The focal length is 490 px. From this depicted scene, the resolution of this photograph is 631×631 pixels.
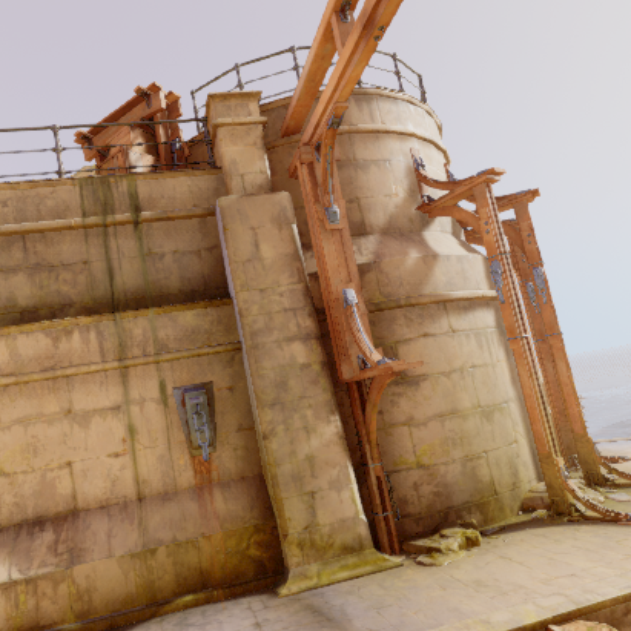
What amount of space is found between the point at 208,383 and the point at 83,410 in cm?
167

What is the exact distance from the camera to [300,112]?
24.8 ft

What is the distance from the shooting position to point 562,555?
5.65 m

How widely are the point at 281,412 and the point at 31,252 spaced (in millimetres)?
4136

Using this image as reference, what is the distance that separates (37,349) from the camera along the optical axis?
6.11 meters

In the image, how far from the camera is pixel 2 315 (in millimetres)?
6252

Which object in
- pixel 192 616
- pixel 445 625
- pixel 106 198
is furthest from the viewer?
pixel 106 198

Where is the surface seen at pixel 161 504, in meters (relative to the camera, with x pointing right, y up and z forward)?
(-2.00, -2.45, 6.07)

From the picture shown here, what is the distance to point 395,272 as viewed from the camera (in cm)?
747

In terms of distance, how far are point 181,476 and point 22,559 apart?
6.79 ft

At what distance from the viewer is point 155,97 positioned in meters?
8.53

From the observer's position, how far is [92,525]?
5731 mm

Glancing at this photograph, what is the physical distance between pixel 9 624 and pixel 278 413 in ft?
12.8

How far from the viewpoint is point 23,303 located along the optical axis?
636cm

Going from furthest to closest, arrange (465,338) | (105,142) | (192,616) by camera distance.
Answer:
1. (105,142)
2. (465,338)
3. (192,616)

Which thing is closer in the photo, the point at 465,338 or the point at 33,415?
the point at 33,415

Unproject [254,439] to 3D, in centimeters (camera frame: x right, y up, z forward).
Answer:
(-87, -173, 668)

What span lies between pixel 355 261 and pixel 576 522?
447 centimetres

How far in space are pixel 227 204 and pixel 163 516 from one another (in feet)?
14.4

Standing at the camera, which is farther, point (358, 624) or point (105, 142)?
point (105, 142)

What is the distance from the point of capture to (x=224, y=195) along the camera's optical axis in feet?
24.8

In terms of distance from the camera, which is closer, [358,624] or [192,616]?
[358,624]

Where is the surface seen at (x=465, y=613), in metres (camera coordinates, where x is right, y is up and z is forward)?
(1.36, -2.75, 4.56)
